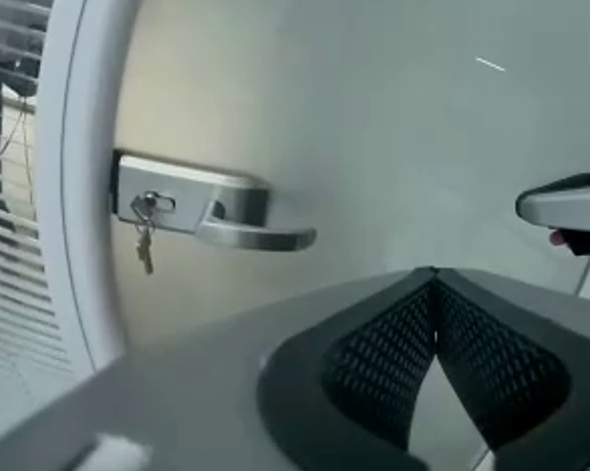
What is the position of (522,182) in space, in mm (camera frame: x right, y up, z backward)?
(345, 63, -385)

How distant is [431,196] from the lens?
383 mm

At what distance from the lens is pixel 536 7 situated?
0.803 feet

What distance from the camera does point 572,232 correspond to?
0.215 meters

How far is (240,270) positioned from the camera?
1.357 feet

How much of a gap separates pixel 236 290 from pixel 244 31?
303 millimetres

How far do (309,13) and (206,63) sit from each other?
117 mm

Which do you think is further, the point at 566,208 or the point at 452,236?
the point at 452,236

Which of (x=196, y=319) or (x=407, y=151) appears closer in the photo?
(x=407, y=151)

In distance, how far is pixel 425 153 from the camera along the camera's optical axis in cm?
35.2

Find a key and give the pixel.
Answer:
[145, 242]

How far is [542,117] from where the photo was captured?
332 millimetres

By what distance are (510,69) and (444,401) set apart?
2.248 feet

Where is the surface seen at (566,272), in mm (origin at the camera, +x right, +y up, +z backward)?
(554, -132, -510)

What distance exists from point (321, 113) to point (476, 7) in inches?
9.51

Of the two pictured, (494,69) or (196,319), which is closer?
(494,69)

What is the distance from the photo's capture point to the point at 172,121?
0.322m

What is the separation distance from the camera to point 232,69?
0.977 feet
